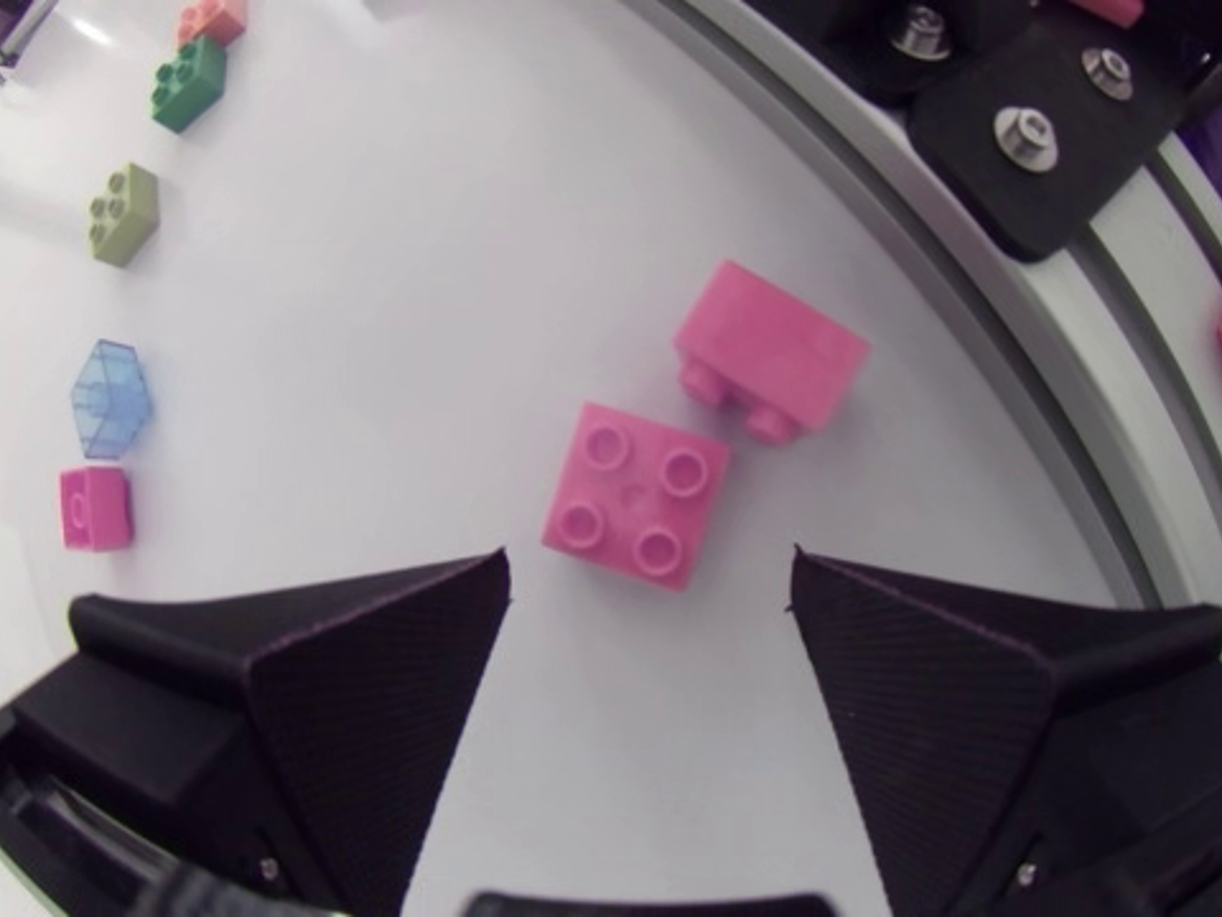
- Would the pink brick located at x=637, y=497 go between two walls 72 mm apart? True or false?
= true
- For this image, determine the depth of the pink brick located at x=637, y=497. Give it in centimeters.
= 11.8
